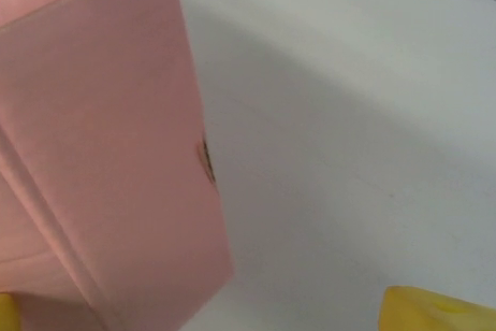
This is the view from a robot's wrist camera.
Relative to the end effector, the pink folded-card paper box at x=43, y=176 falls on the left.
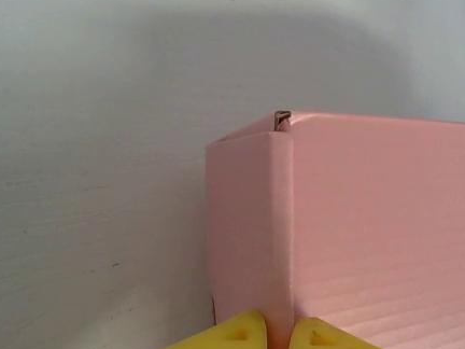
Relative to the end effector, the pink folded-card paper box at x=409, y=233 falls on the right.
